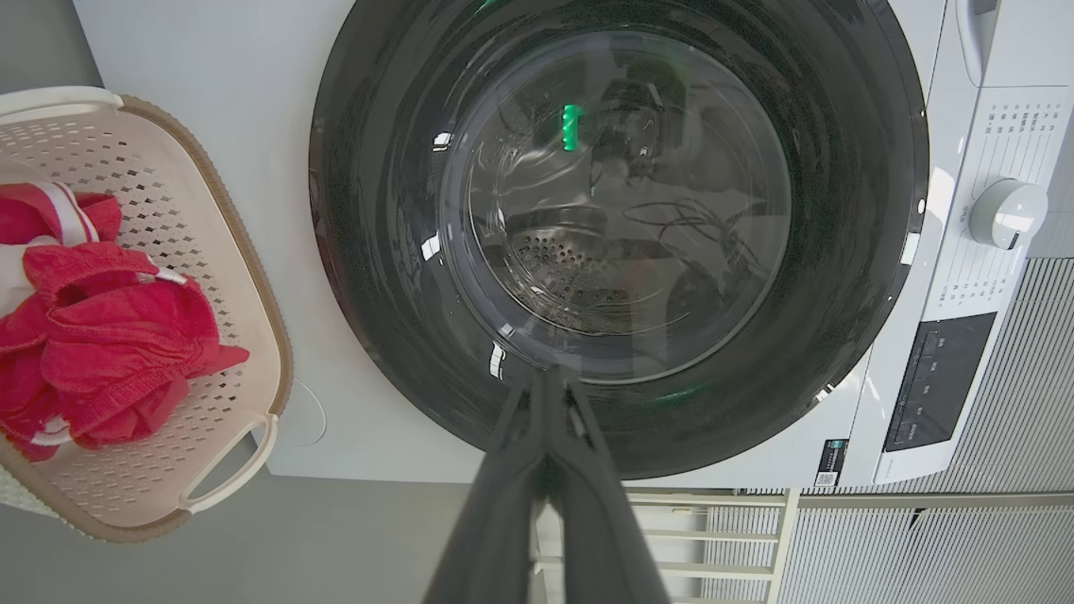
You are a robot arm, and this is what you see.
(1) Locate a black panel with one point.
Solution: (938, 379)
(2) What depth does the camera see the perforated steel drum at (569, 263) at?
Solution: Close to 16.5in.
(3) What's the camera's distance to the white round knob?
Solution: Approximately 12.9in.
